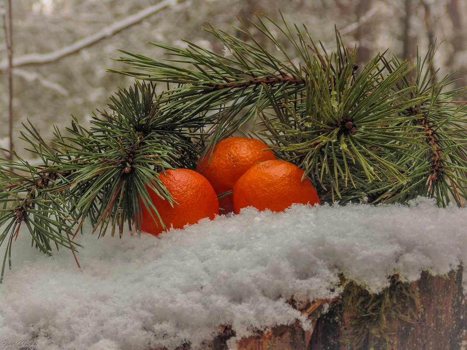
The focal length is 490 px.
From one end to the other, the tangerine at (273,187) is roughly 6 centimetres.
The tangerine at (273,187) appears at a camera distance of 36 centimetres.
